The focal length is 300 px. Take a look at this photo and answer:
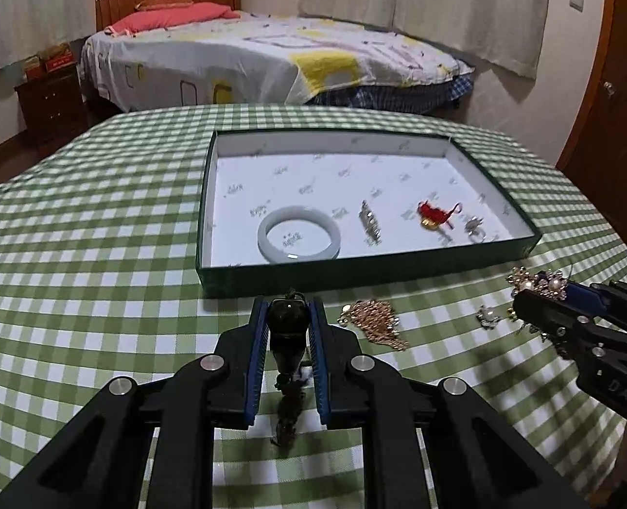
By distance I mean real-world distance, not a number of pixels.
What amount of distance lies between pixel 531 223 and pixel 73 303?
443 mm

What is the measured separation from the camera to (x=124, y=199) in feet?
0.88

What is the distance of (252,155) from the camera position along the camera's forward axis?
1.127ft

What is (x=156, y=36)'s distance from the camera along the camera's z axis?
2.975 ft

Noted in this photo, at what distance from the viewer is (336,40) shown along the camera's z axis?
839 mm

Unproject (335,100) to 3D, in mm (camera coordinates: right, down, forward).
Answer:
(58, -360, 640)

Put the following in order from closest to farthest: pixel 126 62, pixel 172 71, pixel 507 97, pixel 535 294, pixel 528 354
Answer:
pixel 535 294, pixel 528 354, pixel 172 71, pixel 126 62, pixel 507 97

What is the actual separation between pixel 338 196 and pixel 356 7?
1.93 meters

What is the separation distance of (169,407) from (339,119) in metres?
0.53

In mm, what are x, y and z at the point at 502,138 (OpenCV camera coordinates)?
(473, -271, 590)

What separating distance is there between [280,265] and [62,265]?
7.97 inches

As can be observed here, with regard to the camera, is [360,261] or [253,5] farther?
[253,5]

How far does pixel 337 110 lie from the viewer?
536 mm

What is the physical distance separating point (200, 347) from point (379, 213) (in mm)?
205

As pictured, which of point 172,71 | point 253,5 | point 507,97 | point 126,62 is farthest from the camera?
point 253,5

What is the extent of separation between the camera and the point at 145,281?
0.21 m

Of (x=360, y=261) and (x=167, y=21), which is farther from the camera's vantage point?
(x=167, y=21)

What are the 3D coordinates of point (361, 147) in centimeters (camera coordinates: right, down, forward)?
(6.5, -13.8, 36.9)

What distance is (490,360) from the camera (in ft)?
0.63

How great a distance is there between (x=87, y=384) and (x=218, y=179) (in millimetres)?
240

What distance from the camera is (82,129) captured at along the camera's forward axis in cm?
144.7

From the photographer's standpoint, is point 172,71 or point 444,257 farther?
point 172,71

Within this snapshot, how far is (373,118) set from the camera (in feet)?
1.72
